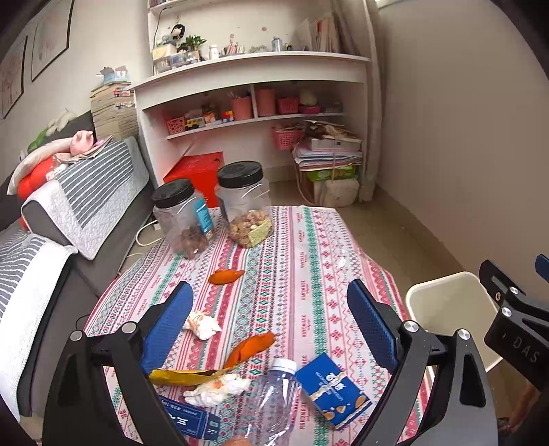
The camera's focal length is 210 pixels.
Camera-to-surface at (265,406) range in centimetres? Just the number.

17.7

Camera-to-surface at (348,392) range in centimetres? Just the number.

18.8

Camera-to-surface at (382,154) range in centimetres? Just the number.

93.1

Camera-to-surface at (442,281) range in centimetres? Just the number.

30.9

Camera-to-surface at (104,304) range in centimetres? Just the number.

34.5

